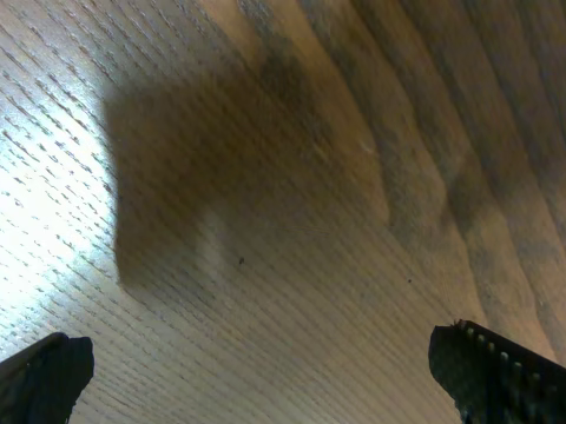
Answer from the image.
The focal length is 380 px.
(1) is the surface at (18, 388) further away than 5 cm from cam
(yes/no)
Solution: Yes.
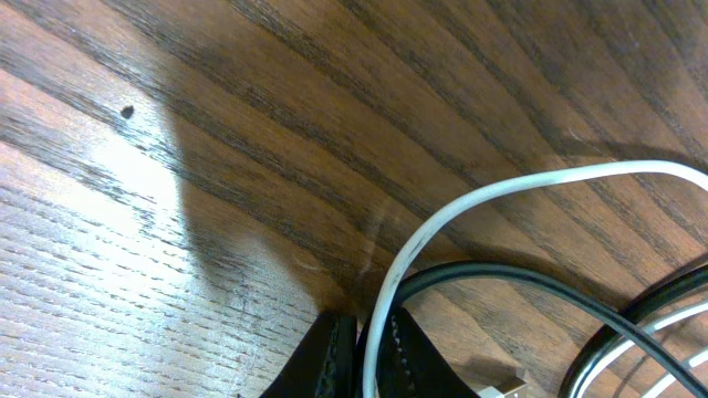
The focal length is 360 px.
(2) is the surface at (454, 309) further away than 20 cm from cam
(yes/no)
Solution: No.
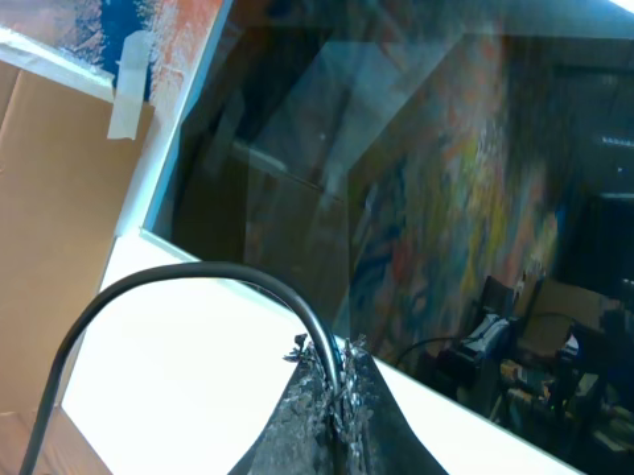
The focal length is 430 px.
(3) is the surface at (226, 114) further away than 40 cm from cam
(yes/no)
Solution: Yes.
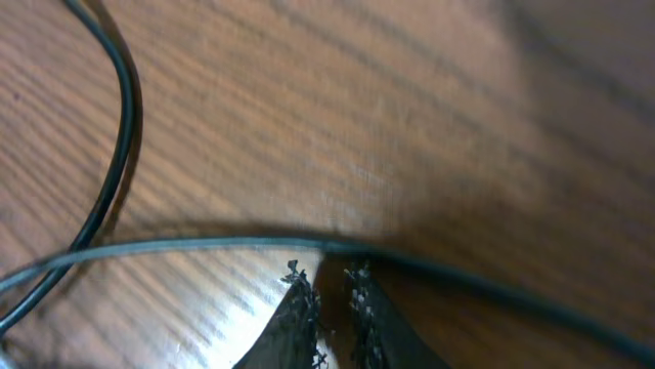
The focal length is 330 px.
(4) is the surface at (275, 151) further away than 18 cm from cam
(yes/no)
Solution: No.
